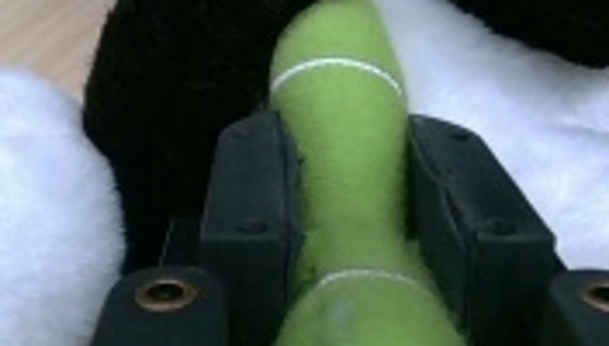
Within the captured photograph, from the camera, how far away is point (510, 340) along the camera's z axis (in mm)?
80

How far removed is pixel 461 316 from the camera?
80 mm

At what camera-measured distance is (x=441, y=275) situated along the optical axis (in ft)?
0.281

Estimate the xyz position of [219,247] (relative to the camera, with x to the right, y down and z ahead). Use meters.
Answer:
(-0.009, 0.008, 0.078)

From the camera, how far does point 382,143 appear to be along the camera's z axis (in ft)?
0.341

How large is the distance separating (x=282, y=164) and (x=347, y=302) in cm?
2.3

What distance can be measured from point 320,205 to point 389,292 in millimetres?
20

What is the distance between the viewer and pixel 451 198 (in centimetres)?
8.5

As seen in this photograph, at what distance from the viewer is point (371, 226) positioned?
0.305 ft

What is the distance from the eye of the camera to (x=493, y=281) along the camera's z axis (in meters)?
0.078

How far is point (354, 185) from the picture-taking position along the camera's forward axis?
3.83 inches

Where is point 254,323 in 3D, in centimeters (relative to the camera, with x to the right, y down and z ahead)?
(-0.5, 1.6, 7.9)

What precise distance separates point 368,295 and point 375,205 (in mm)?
20
